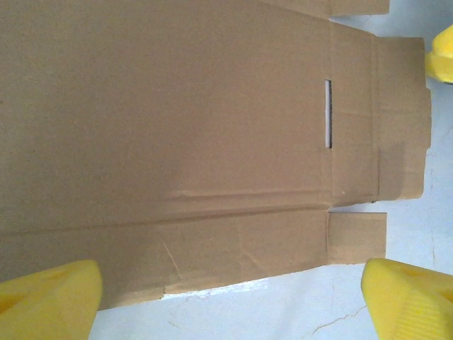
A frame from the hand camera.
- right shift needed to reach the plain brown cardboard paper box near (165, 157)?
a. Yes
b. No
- b
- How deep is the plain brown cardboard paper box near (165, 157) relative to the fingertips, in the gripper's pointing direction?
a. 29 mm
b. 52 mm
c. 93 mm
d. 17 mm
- c
